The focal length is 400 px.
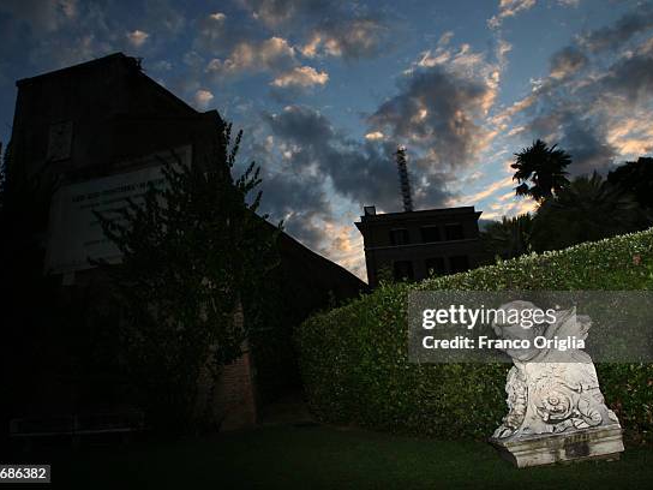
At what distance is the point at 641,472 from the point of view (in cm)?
448

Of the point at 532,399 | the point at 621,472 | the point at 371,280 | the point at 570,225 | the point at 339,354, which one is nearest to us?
the point at 621,472

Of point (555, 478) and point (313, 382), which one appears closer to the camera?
point (555, 478)

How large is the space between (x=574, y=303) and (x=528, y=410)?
1.80 meters

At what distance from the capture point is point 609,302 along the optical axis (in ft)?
18.8

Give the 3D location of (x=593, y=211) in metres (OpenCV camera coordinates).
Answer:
(20.85, -2.56, 30.62)

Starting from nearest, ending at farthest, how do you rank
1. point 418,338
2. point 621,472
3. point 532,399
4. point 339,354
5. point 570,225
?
point 621,472, point 532,399, point 418,338, point 339,354, point 570,225

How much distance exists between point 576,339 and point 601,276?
1.12m

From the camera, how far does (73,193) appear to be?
13918 millimetres

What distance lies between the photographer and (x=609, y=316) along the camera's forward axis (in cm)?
571

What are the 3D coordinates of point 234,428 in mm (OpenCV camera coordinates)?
(-2426, 4862, 10790)

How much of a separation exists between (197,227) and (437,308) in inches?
240

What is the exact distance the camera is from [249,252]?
10.4m

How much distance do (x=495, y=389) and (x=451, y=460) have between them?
4.50 ft

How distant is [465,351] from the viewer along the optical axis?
684 centimetres

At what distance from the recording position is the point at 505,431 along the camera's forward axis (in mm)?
5571

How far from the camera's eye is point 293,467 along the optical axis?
20.0 feet

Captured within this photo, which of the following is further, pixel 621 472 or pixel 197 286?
pixel 197 286

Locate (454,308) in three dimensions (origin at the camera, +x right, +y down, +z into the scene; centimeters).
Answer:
(232, 114, 720)

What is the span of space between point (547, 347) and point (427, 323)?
2241mm

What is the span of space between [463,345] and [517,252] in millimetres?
34399

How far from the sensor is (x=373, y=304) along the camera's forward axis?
27.5 ft

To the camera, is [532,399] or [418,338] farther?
[418,338]
